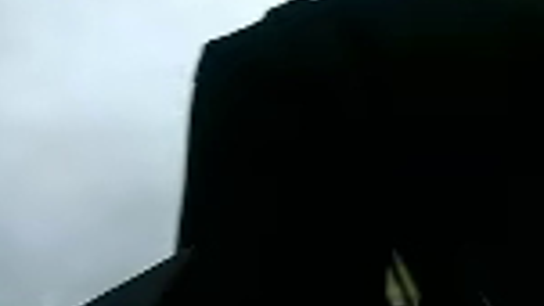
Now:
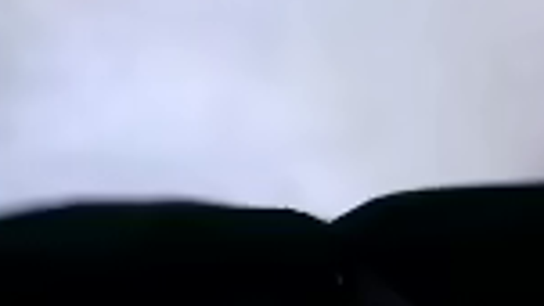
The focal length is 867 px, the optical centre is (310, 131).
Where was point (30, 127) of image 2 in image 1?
out of view
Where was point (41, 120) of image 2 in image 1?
out of view
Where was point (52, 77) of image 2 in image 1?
out of view
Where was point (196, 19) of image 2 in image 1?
out of view
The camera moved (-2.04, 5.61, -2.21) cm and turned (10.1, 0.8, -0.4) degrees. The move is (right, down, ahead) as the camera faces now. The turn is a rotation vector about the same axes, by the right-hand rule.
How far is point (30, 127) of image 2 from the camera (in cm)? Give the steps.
Match in image 1: out of view, so can't triangulate
Estimated depth: about 35.6 cm
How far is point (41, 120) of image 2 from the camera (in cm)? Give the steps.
Match in image 1: out of view, so can't triangulate
Estimated depth: about 35.7 cm
